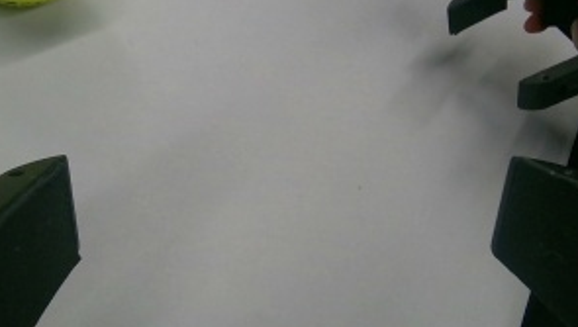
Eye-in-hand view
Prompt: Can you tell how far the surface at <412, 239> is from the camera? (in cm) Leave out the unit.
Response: 23.4

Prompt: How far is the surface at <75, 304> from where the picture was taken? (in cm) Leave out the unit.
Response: 14.2

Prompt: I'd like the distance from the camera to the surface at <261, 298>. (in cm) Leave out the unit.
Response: 17.8

